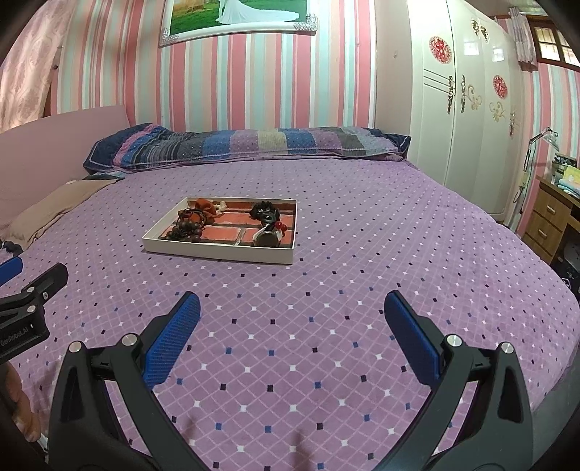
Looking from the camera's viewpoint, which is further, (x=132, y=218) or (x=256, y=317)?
(x=132, y=218)

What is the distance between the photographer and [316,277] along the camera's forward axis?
375 mm

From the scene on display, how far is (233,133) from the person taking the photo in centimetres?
135.8

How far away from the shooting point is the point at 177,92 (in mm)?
1478

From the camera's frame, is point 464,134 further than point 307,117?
No

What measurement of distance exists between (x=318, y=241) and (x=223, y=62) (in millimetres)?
1785

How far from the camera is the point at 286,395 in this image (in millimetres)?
195

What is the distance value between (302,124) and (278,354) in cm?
181.1

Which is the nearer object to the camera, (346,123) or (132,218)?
(132,218)

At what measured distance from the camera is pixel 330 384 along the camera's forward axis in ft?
0.670

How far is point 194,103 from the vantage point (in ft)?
5.094

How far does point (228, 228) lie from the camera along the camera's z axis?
0.523 metres

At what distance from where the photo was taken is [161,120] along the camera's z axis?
158.1 cm

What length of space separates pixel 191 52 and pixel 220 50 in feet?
0.859

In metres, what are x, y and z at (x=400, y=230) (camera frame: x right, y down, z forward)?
(0.278, 0.001, 0.516)

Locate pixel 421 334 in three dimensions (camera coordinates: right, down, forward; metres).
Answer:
(0.052, 0.041, 0.071)

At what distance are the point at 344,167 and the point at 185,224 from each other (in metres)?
0.816
